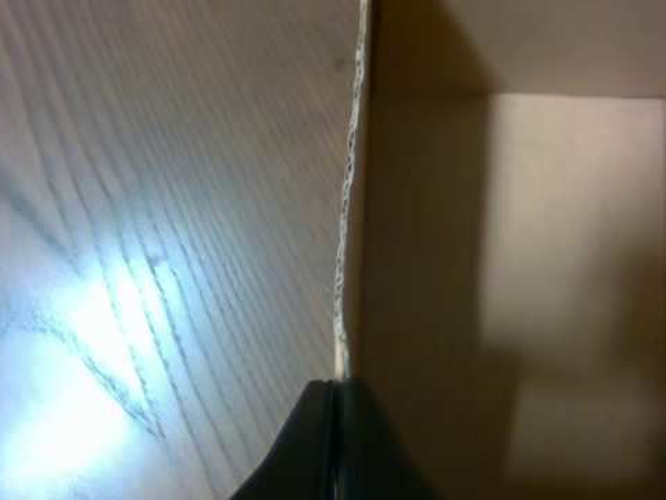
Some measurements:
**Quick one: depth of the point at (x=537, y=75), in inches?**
It's roughly 7.2in from the lens.

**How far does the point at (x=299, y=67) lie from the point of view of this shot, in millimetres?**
It's roughly 200mm from the lens.

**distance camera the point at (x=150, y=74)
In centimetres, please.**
Depth: 20.2cm.

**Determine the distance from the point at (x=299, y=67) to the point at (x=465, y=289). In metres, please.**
It comes to 0.121m.

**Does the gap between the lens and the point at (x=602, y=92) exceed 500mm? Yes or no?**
no

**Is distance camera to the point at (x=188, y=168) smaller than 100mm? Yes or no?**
no

